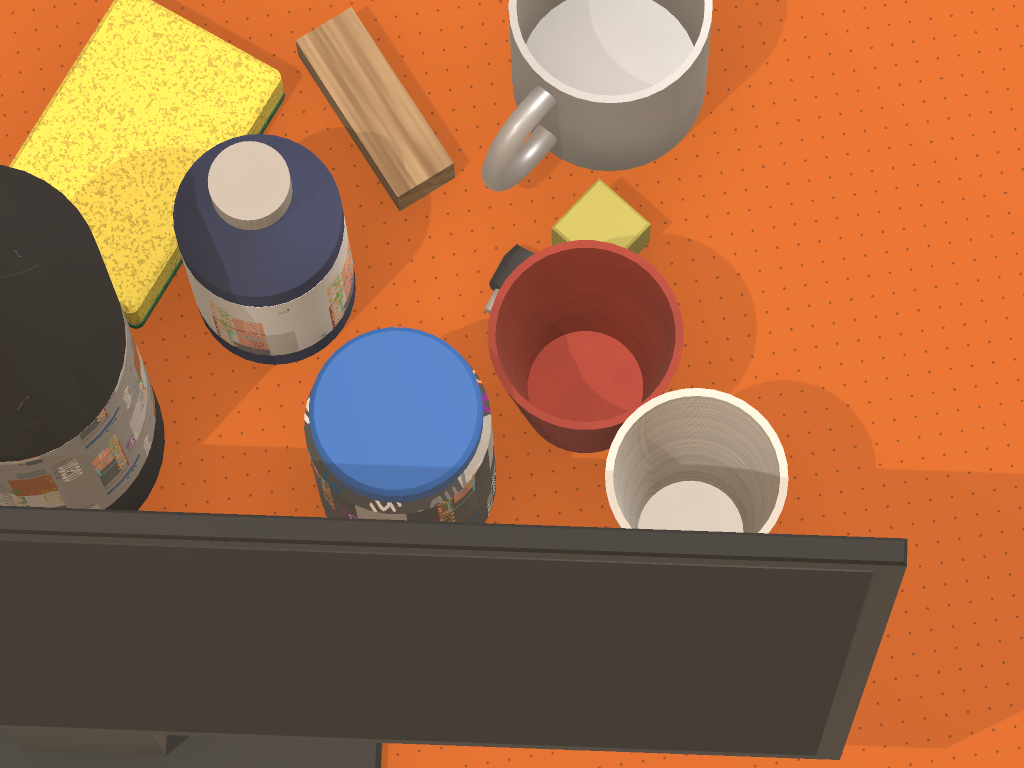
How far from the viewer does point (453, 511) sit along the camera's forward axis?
1.677m

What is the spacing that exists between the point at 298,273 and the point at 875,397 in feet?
0.807

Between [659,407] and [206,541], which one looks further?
[659,407]

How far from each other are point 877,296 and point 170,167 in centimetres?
28.3

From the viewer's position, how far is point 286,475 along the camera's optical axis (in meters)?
1.762

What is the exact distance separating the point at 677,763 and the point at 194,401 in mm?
237

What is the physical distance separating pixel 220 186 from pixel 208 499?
0.171 m

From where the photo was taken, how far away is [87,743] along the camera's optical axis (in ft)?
5.588

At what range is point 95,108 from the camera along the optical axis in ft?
5.809

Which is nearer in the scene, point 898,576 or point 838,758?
point 898,576

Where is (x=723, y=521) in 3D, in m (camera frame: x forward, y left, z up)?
(1.750, -0.082, -0.053)

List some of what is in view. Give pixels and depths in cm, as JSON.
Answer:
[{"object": "jar", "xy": [401, 431], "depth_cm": 163.9}, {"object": "mug", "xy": [600, 65], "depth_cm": 179.6}]

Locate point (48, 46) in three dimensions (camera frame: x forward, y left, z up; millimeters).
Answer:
(1806, 186, 135)

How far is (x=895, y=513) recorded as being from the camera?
1.754 metres

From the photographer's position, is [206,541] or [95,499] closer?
[206,541]

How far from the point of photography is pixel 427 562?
1.296 meters

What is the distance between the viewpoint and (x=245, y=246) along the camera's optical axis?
1.655 metres

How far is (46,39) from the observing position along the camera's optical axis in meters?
1.806
